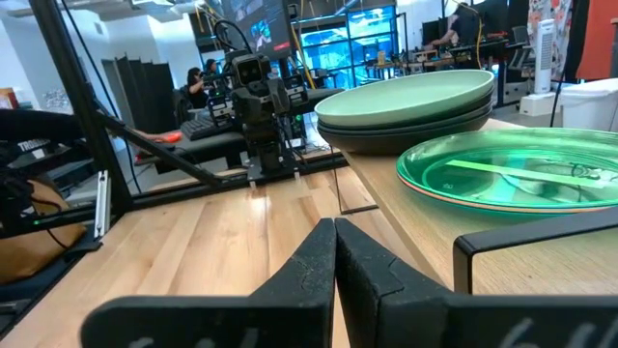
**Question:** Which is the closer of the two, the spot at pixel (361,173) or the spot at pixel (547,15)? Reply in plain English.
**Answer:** Of the spot at pixel (361,173) and the spot at pixel (547,15), the camera is closer to the spot at pixel (361,173).

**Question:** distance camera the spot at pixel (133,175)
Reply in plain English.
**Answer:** The spot at pixel (133,175) sits 786 millimetres from the camera.

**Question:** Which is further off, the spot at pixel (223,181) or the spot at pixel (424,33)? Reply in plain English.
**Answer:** Between the spot at pixel (223,181) and the spot at pixel (424,33), the one lying at greater depth is the spot at pixel (424,33).

